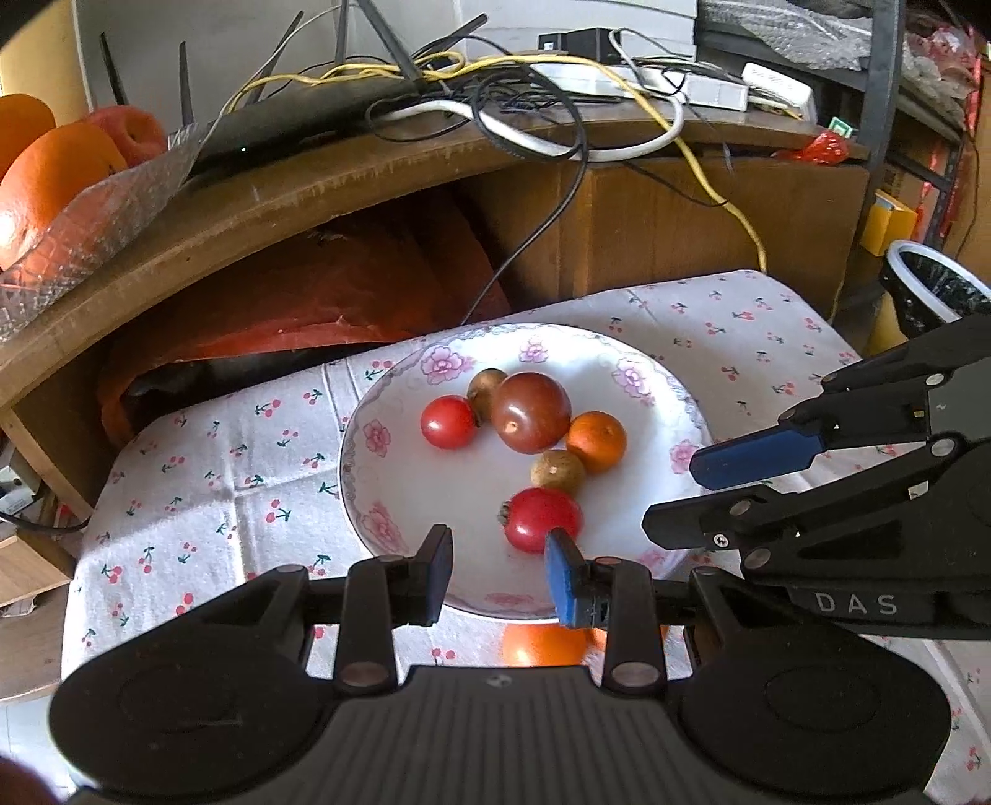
- Would you say the large dark red tomato seen at (531, 406) is wider than 2.6in?
= no
- How much distance lies between the flowered plate seen at (401, 485) and the large dark red tomato seen at (531, 406), point to point (inches)? Just the number.
= 3.0
- The flowered plate seen at (401, 485) is how far from the camera (inches)? Just the number.
= 9.0
- Tell me how far into the scene the large dark red tomato seen at (531, 406) sits, measured from the camera. Use inches. Just the number.
= 8.8
